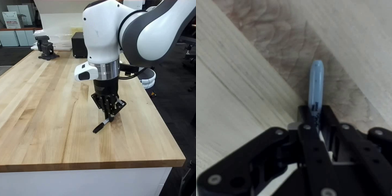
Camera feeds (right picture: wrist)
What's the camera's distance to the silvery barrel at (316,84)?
About 0.161m.
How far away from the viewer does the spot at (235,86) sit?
About 0.159m.
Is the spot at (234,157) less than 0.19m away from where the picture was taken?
Yep.
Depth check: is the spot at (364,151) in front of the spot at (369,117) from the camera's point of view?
Yep.
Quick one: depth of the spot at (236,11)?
About 0.145m.
